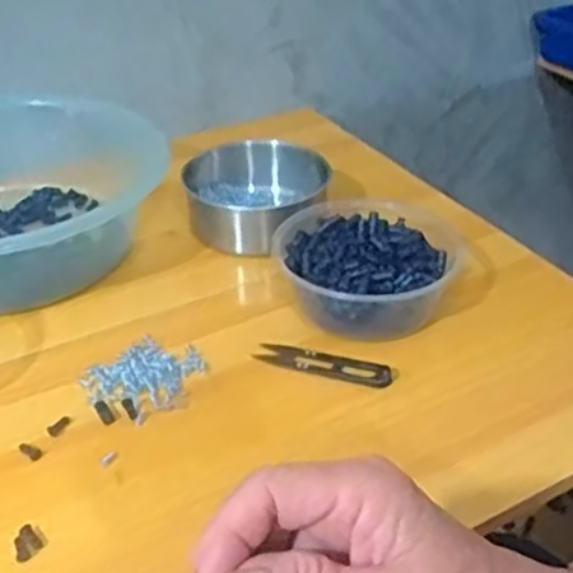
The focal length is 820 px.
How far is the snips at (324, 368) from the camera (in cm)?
58.4
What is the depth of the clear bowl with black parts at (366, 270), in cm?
63.6
